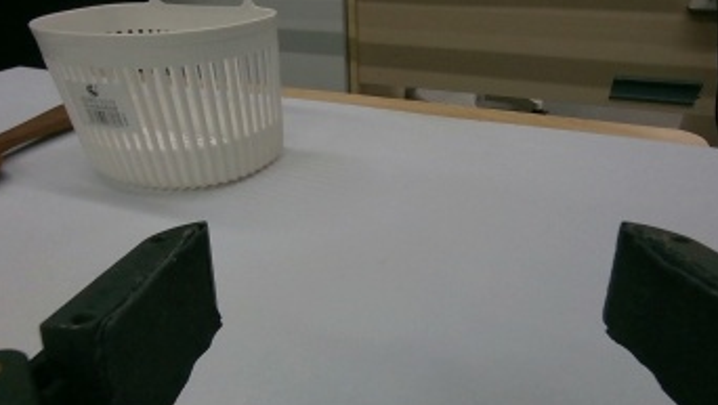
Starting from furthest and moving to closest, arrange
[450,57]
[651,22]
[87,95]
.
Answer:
[450,57], [651,22], [87,95]

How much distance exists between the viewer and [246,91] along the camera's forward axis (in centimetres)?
29.3

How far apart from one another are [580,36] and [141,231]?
4.283ft

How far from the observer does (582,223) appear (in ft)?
0.85

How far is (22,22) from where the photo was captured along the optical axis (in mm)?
1351

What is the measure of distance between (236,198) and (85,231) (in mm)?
87

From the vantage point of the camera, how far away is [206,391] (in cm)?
16.9

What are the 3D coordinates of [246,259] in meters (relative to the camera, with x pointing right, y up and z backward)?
(-0.059, -0.030, -0.239)

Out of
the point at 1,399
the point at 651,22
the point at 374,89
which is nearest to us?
the point at 1,399

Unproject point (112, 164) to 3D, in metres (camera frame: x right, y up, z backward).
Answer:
(-0.161, 0.025, -0.301)

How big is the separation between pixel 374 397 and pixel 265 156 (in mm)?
204

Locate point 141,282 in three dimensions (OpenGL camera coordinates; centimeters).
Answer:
(-3.2, -1.2, -6.8)

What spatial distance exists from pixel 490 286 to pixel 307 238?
0.332 ft

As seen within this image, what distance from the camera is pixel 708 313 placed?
0.228ft

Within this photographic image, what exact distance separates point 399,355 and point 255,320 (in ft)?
0.22

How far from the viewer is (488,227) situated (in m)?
0.26

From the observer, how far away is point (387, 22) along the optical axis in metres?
1.41

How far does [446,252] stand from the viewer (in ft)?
0.79

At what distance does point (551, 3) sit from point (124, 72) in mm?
1250

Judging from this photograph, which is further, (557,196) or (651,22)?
(651,22)

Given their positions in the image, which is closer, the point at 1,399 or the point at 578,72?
the point at 1,399

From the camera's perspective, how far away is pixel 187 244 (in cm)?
8.0
